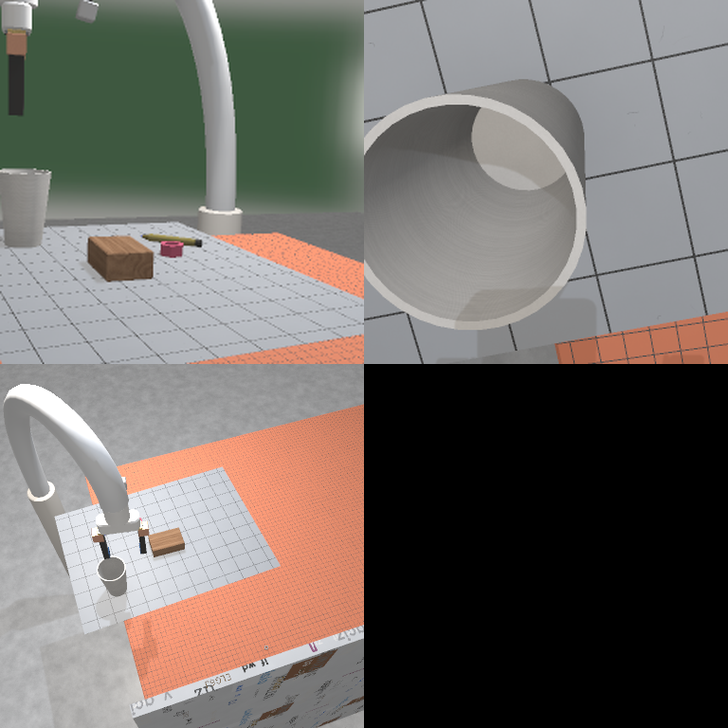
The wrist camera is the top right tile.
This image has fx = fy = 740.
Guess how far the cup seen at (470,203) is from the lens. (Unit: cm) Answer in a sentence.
The distance from the camera to the cup seen at (470,203) comes out to 31.1 centimetres.
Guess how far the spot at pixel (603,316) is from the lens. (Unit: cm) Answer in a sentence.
The distance from the camera to the spot at pixel (603,316) comes out to 35.5 centimetres.
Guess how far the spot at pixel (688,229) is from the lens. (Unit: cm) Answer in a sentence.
The distance from the camera to the spot at pixel (688,229) comes out to 33.7 centimetres.
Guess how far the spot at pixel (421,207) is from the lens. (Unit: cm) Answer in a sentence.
The distance from the camera to the spot at pixel (421,207) comes out to 28.2 centimetres.
